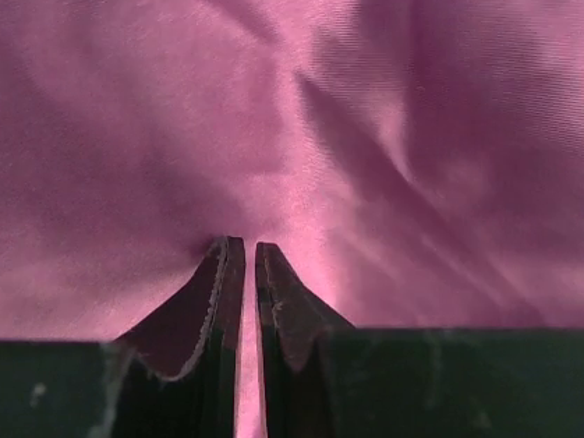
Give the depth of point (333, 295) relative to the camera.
17.5cm
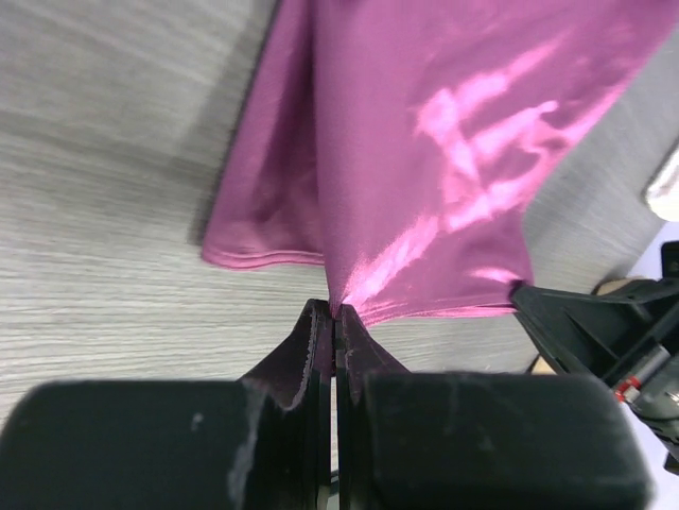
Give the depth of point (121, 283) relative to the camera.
15.4cm
